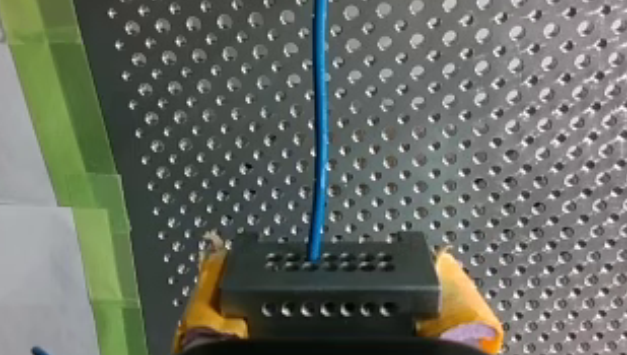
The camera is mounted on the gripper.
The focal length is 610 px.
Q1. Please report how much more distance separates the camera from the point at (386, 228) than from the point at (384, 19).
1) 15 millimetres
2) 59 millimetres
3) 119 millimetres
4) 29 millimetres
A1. 2)

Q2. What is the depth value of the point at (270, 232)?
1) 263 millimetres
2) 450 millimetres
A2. 2)

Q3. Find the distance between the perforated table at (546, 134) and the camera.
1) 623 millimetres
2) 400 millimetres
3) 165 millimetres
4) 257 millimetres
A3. 2)

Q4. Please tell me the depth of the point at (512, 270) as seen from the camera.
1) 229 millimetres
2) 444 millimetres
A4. 2)

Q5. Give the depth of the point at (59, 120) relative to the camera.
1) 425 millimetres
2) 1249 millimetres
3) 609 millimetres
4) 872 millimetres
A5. 1)

